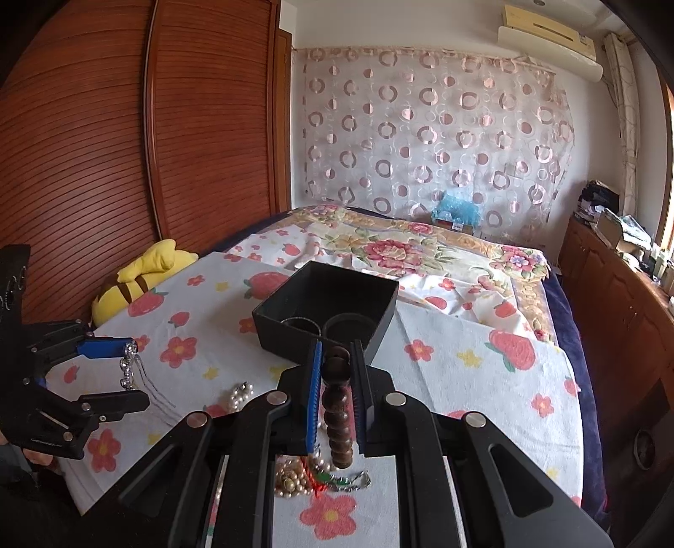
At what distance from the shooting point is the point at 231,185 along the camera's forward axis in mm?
1089

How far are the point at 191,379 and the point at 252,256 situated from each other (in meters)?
0.74

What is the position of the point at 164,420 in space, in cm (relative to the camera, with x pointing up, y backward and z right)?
(-14.2, -19.9, -17.8)

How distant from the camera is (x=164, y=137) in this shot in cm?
68.1

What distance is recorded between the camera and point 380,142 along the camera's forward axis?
1842mm

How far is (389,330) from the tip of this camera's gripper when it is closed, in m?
0.21

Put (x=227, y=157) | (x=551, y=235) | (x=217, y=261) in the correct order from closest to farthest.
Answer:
1. (x=217, y=261)
2. (x=227, y=157)
3. (x=551, y=235)

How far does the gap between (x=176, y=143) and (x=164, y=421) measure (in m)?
0.97

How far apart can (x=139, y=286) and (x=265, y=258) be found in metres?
0.50

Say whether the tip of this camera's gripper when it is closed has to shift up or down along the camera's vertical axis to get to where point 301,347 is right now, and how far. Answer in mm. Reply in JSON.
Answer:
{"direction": "down", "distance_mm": 27}

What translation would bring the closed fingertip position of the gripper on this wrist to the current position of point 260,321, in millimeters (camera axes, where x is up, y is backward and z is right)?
(-2, -137, -81)

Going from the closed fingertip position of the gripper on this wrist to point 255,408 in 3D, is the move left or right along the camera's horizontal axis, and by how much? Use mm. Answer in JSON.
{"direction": "left", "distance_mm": 27}

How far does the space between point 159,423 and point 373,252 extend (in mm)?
1040

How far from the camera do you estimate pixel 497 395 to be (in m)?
0.23

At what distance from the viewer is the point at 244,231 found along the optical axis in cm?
116.4

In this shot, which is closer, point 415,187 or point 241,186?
point 241,186

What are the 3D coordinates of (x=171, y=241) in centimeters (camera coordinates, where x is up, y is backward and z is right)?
(12.8, -65.8, -49.3)

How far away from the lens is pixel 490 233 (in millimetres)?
1781

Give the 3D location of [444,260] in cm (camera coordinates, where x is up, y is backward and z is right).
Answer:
(10.5, -108.6, 48.5)

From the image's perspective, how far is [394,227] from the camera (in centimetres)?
136.7

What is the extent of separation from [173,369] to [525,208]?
7.255ft

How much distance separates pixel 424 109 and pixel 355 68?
2.215ft

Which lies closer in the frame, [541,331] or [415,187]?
[541,331]

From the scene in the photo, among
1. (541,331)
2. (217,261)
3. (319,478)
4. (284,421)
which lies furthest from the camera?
(541,331)

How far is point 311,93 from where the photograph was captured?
1.82 metres

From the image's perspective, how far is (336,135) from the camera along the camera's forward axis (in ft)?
6.42
